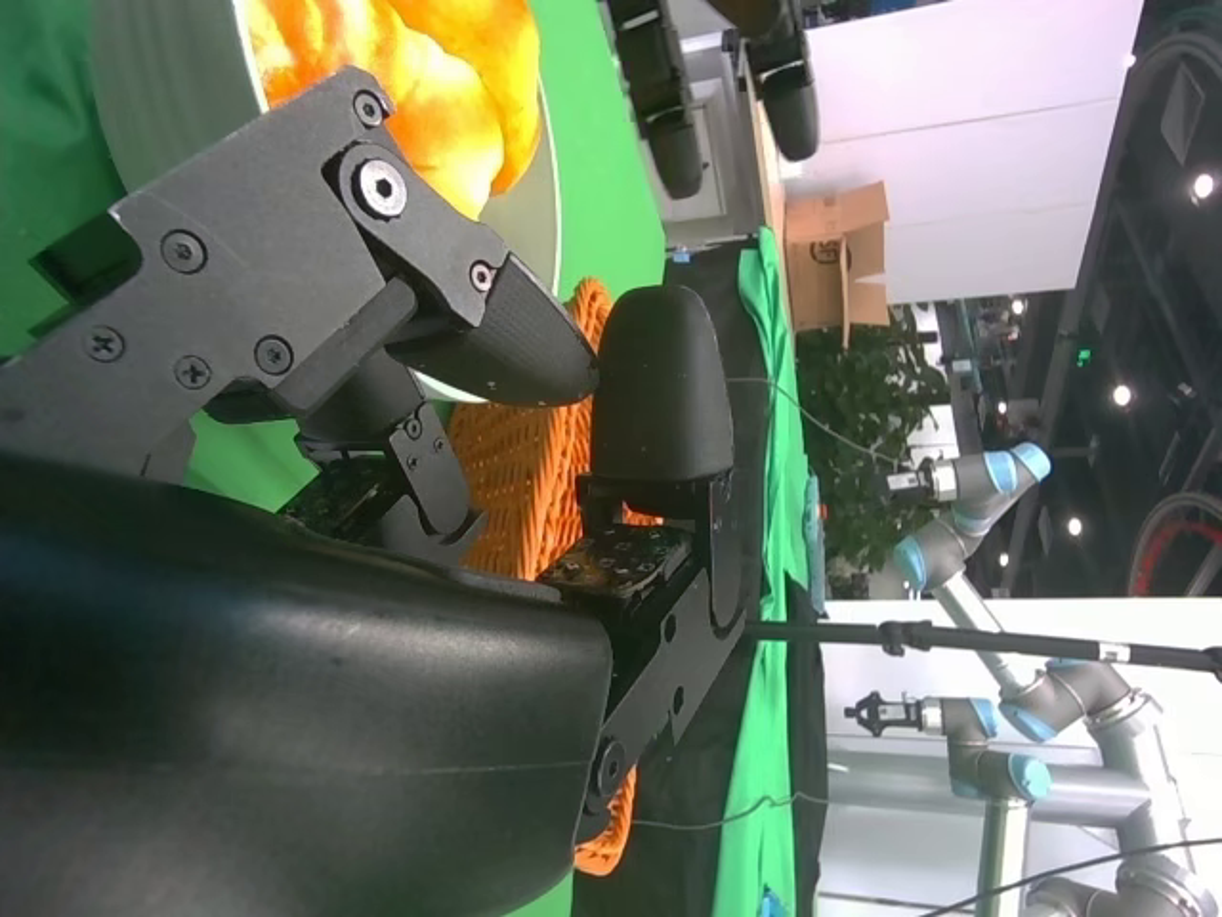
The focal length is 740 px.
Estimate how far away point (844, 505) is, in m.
4.743
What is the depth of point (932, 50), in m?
2.264
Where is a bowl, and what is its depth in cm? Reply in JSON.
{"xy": [176, 75], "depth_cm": 18.3}
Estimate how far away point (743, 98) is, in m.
2.160
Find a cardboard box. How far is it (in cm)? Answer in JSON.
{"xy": [833, 234], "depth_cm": 244.5}
